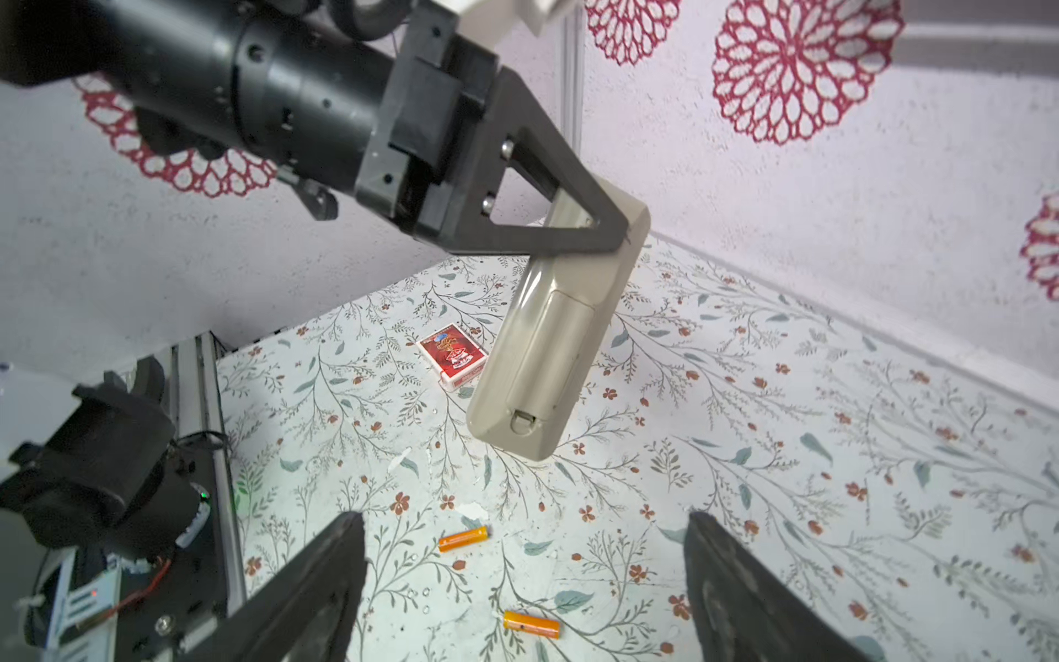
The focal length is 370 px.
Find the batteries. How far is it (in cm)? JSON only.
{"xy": [464, 539], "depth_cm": 32.6}
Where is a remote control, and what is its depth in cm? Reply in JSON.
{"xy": [544, 354], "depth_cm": 17.3}
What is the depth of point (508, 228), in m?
0.152
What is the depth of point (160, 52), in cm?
13.2
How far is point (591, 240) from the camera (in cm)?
16.5
